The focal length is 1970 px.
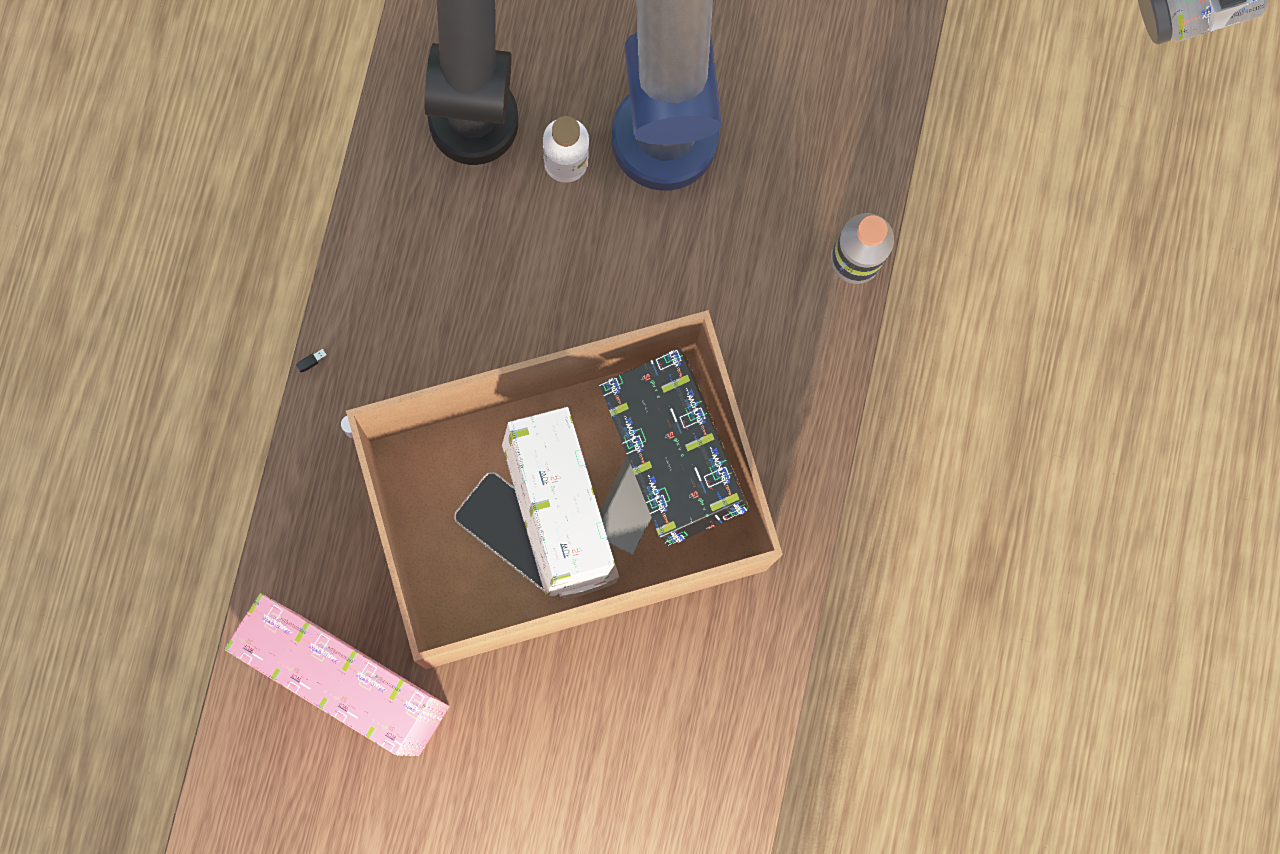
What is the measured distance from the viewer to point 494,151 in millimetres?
2167

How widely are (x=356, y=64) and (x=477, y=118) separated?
3.548ft

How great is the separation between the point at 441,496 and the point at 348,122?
1115 millimetres

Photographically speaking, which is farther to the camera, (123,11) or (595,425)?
(123,11)

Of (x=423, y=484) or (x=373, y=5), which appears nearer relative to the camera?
(x=423, y=484)

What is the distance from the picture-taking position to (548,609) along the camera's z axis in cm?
211.3

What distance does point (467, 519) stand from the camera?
211.8 cm

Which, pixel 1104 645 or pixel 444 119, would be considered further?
pixel 1104 645

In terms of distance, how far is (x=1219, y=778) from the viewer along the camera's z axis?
294.9 centimetres

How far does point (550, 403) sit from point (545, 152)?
27.3cm

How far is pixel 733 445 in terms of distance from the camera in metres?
2.05

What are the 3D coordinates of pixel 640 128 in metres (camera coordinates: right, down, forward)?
(0.001, -0.304, 2.001)

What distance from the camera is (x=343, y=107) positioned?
3073mm

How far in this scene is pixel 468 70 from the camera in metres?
2.00

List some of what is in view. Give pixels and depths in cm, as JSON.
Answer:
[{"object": "box", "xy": [336, 677], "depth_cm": 180.5}, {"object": "plug", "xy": [310, 361], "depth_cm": 214.2}]

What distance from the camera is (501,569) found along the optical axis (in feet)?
6.95

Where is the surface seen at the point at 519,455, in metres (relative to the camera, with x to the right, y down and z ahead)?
(-0.118, 0.028, 1.933)

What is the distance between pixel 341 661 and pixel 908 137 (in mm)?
893
